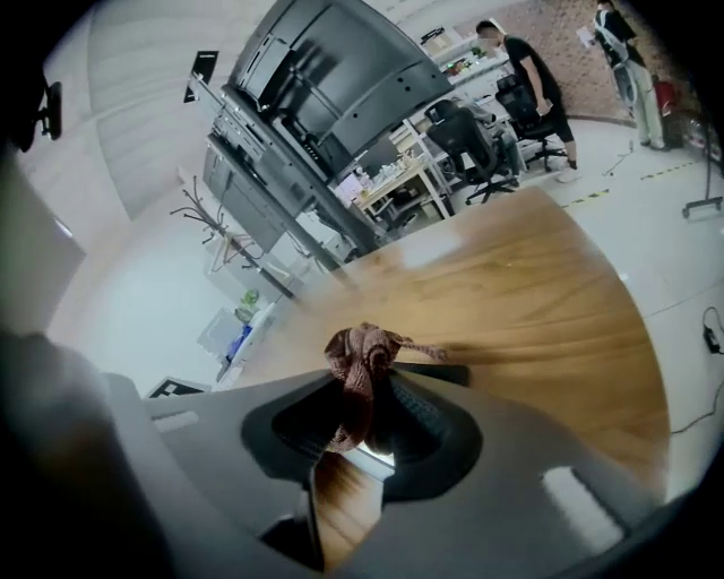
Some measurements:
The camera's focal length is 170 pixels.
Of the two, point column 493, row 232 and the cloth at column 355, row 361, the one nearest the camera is the cloth at column 355, row 361.
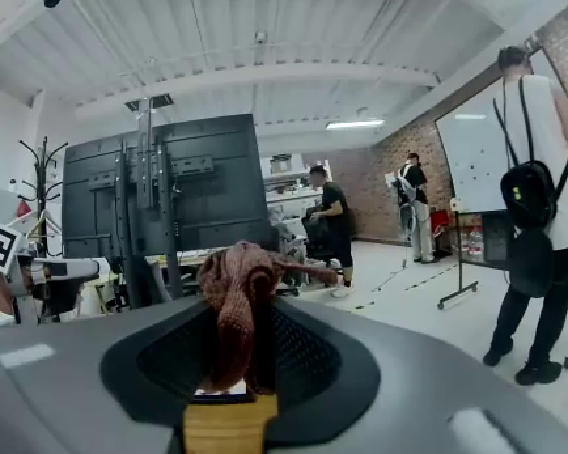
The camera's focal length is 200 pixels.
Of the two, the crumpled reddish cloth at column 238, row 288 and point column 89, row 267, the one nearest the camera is the crumpled reddish cloth at column 238, row 288.
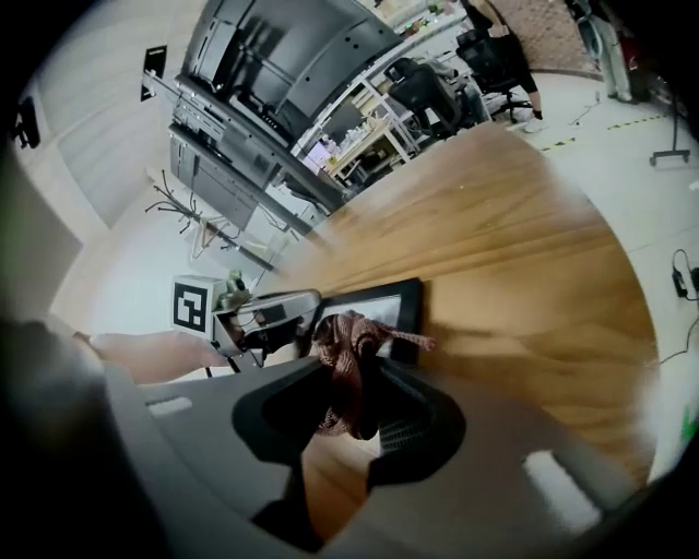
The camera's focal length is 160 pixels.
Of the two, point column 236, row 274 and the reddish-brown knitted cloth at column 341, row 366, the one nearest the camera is the reddish-brown knitted cloth at column 341, row 366.
